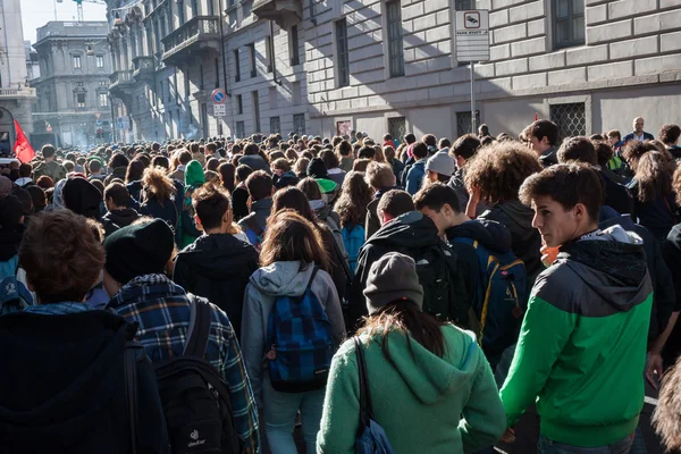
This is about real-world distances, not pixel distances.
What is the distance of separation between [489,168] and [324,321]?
1448 millimetres

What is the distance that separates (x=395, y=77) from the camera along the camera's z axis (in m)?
23.1

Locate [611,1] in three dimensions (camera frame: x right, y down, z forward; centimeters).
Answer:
(529, -441, 1488)

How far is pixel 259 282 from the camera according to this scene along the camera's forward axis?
4094 mm

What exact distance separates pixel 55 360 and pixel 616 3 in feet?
48.2

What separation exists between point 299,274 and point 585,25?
13.4 m

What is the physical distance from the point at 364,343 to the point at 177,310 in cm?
76

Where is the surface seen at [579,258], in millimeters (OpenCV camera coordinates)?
(906, 118, 2885)

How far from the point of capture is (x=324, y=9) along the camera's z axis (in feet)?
88.7

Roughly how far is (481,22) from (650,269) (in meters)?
7.91

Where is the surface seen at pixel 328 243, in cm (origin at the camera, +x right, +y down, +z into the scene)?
(-8, 11, 505)

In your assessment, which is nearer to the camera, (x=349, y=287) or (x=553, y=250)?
(x=553, y=250)

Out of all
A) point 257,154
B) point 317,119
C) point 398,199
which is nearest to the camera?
point 398,199

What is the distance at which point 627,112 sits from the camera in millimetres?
14930

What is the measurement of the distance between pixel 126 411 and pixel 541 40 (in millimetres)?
15963

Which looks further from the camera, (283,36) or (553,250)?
(283,36)

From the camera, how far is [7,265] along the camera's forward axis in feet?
17.5

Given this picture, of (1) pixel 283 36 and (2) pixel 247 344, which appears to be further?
(1) pixel 283 36

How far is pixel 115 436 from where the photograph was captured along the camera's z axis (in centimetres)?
231

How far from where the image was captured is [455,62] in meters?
19.8

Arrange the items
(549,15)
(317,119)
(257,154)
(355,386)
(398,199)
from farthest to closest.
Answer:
1. (317,119)
2. (549,15)
3. (257,154)
4. (398,199)
5. (355,386)

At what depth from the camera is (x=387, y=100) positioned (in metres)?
23.4

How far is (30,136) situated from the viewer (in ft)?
219
